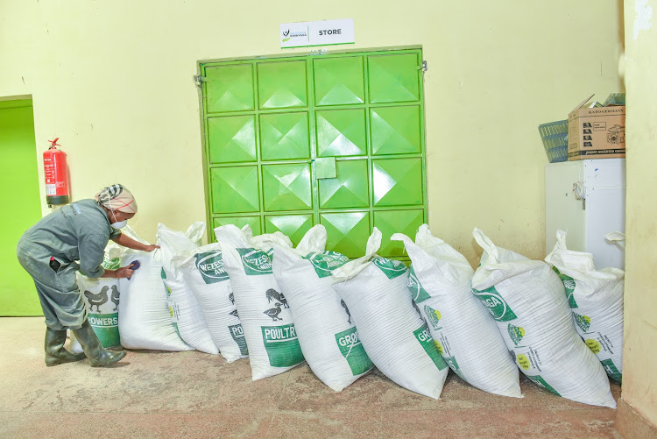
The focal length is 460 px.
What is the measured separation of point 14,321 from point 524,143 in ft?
14.4

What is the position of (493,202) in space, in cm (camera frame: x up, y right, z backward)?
(12, 120, -333)

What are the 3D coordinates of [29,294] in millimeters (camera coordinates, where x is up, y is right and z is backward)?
(-668, -2651, -4043)

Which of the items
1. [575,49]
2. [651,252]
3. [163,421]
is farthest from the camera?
[575,49]

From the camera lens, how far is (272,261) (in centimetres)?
257

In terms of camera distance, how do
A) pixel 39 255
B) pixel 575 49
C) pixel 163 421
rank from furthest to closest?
pixel 575 49, pixel 39 255, pixel 163 421

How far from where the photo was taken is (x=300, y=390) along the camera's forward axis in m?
2.37

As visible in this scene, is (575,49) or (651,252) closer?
(651,252)

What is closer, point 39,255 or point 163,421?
point 163,421

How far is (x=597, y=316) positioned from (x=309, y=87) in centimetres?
237

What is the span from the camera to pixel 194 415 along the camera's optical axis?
85.3 inches

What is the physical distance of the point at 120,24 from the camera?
3.48 meters

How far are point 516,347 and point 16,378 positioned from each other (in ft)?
9.18

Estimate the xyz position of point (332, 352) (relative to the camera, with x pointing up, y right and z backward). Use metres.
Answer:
(-0.70, 0.02, -2.40)

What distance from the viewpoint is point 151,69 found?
3.49 meters

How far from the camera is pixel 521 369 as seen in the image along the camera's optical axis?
7.27 feet

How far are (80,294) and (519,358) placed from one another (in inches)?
99.6

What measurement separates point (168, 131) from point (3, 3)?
1.66 meters

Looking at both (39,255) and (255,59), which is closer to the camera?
(39,255)

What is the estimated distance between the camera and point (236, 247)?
2.69 meters

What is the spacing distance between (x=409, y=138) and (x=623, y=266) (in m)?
1.59

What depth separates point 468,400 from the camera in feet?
7.13

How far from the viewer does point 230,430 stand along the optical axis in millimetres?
2016
